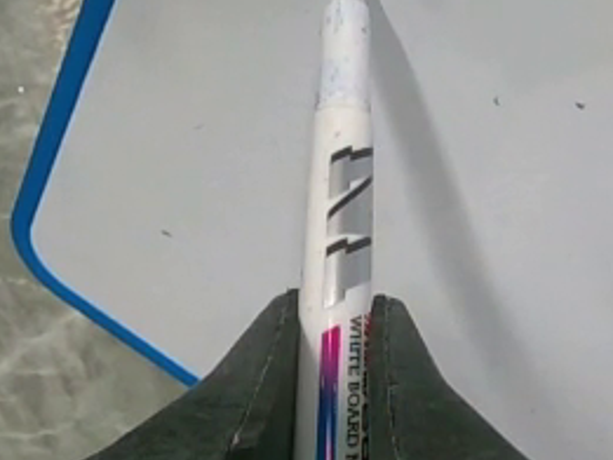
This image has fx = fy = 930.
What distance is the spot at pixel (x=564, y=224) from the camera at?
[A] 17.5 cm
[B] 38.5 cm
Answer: A
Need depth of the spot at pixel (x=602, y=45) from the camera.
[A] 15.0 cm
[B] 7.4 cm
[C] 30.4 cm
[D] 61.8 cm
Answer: A
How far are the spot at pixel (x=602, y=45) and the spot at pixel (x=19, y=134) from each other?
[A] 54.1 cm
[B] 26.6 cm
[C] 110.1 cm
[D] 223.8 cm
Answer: B
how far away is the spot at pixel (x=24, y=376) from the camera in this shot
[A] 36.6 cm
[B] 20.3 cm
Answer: A
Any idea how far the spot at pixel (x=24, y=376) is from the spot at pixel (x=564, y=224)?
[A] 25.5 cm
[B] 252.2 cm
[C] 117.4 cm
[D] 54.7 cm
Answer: A
